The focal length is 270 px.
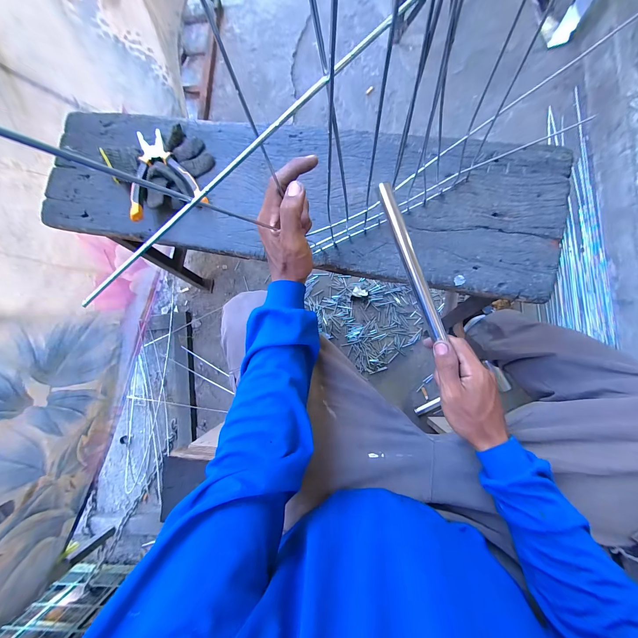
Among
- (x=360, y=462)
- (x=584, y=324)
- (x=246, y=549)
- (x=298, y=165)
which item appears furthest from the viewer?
(x=584, y=324)

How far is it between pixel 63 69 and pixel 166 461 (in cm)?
97.4

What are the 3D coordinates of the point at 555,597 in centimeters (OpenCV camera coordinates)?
(22.6, 26.6, 25.6)

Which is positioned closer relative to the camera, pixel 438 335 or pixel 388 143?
pixel 438 335

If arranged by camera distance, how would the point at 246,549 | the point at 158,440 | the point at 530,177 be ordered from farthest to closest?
the point at 158,440
the point at 530,177
the point at 246,549

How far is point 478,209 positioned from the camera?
16.82 inches

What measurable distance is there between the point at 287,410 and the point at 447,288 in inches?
12.33

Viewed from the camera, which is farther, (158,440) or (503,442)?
(158,440)

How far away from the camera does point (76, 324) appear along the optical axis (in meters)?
0.757

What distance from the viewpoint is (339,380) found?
0.394 meters

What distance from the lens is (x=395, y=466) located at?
379mm

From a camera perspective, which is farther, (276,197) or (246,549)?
(276,197)

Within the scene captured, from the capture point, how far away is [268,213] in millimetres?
294

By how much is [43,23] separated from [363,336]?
1082 millimetres

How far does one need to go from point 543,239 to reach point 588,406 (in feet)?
0.800

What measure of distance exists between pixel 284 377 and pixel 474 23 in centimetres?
131.4

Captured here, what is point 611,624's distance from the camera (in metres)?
0.230

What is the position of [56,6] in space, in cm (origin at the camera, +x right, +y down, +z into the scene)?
(-61.2, -73.0, 62.7)

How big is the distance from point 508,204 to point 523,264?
97 millimetres

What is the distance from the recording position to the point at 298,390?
308 millimetres

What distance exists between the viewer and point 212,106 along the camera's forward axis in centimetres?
96.2

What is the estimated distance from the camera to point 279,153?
0.483 meters

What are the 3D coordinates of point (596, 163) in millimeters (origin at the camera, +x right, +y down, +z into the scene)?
(786, -441, 761)
